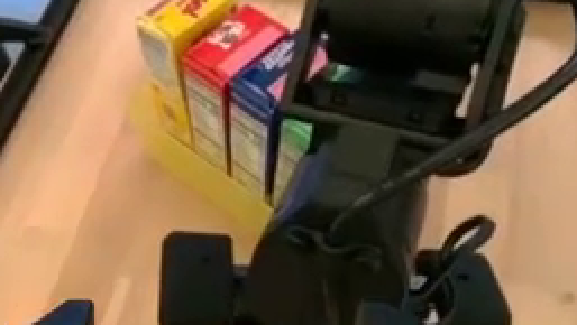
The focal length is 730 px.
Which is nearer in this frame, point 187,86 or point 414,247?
point 414,247

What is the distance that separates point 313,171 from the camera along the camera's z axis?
283 mm

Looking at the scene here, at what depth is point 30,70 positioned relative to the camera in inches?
26.47

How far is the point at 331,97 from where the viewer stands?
30.3 centimetres

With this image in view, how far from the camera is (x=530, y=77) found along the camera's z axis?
0.686 meters

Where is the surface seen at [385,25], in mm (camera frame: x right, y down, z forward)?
(35, -53, 296)

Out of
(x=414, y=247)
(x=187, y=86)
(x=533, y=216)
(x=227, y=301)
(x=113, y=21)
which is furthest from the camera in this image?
(x=113, y=21)

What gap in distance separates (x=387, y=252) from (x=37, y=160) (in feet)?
1.439

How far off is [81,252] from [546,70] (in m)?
0.433

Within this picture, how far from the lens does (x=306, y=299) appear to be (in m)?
0.286

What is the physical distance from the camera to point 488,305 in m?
0.403

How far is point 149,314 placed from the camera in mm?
536

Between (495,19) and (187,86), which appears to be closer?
(495,19)

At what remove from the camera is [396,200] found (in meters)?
0.273

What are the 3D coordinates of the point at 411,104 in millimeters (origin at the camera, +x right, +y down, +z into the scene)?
(46, -22, 301)

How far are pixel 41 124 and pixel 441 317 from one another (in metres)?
0.410

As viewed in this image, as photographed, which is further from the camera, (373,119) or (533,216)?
(533,216)

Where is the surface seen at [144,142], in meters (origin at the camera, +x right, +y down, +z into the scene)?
(-0.126, -0.018, 0.622)

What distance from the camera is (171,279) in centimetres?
37.5

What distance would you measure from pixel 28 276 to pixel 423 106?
1.240 ft

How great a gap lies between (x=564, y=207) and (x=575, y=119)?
9.1 cm

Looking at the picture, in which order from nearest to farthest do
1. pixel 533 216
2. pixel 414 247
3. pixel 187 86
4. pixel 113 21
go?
pixel 414 247 → pixel 187 86 → pixel 533 216 → pixel 113 21

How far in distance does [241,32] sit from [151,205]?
0.533 ft
